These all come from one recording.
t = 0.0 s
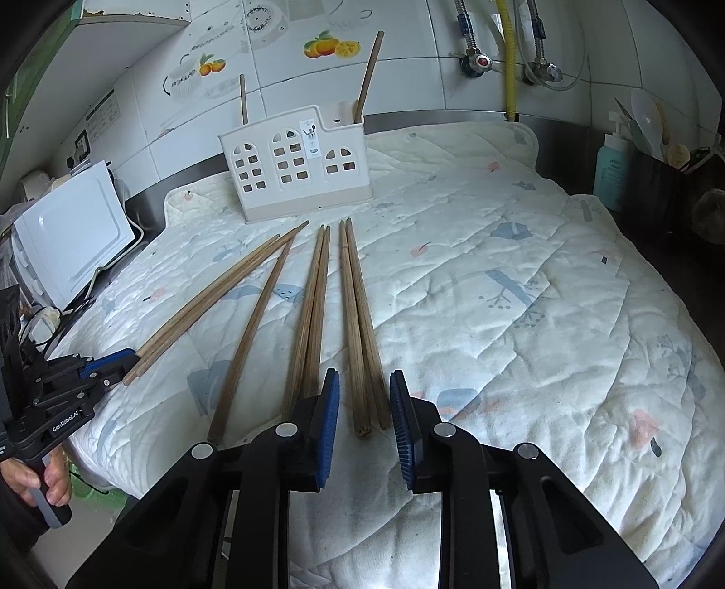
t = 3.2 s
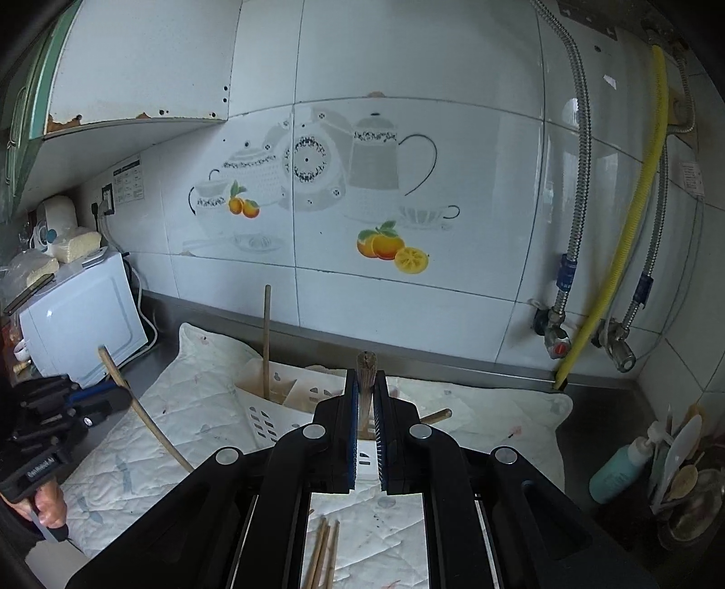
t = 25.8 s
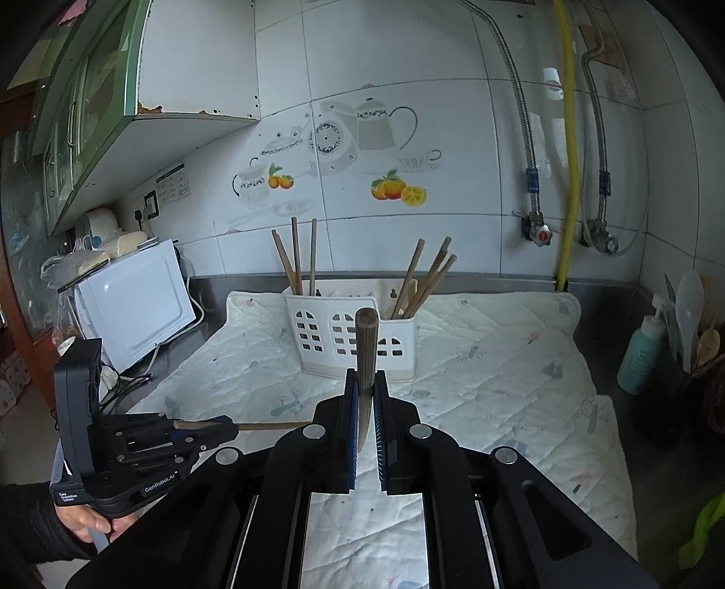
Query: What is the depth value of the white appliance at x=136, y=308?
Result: The white appliance at x=136, y=308 sits about 20.2 inches away.
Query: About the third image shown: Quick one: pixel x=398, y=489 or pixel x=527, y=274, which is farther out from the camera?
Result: Pixel x=527, y=274, I'd say.
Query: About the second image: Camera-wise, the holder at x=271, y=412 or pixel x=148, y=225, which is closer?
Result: Going with the holder at x=271, y=412.
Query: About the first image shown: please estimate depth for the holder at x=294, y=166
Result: 12.5 inches.
